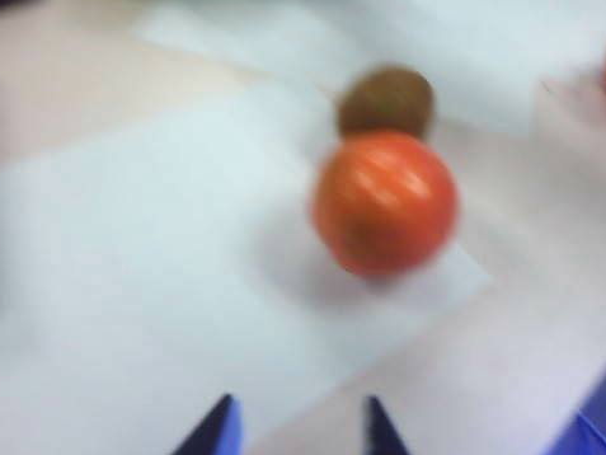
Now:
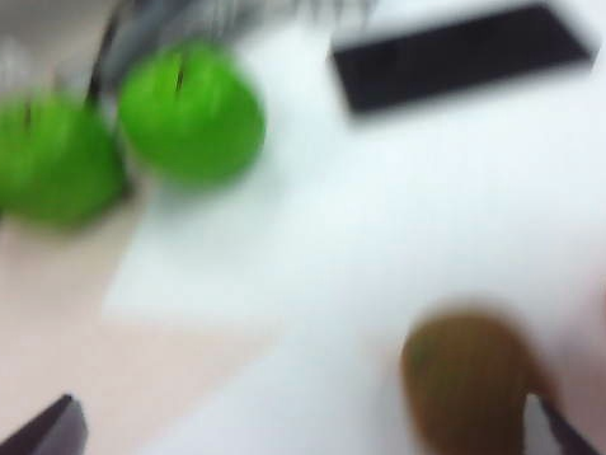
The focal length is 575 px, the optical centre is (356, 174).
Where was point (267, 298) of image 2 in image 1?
[260, 52]
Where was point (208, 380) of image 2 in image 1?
[216, 85]
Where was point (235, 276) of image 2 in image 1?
[238, 37]
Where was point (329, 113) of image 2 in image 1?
out of view
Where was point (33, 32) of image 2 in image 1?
out of view
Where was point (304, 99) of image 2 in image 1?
out of view
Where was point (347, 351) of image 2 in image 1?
[312, 88]
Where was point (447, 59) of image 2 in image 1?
out of view
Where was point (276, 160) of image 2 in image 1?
out of view
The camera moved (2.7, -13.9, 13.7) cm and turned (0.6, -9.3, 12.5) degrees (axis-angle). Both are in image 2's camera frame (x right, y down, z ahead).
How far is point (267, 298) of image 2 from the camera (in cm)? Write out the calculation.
In image 1: (260, 52)
Lens distortion: small
Corrected for the turn = (260, 52) rotated by (-0.6, 9.3, -12.5) degrees = (331, 73)
Disparity in y = 73 - 298 = -225 px
Pixels from centre = 73 - 174 = -101 px
Depth = (focal length × move down - pixels from centre × move ahead) / disparity = (575 × (-13.9) - (-101) × 13.7) / (-225) = (-7992.5 - (-1383.7)) / (-225) = -6608.8 / (-225) = 29.4 cm
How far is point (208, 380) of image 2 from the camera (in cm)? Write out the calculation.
In image 1: (216, 85)
Lens distortion: small
Corrected for the turn = (216, 85) rotated by (-0.6, 9.3, -12.5) degrees = (297, 115)
Disparity in y = 115 - 380 = -265 px
Pixels from centre = 115 - 174 = -59 px
Depth = (focal length × move down - pixels from centre × move ahead) / disparity = (575 × (-13.9) - (-59) × 13.7) / (-265) = (-7992.5 - (-808.3)) / (-265) = -7184.2 / (-265) = 27.1 cm
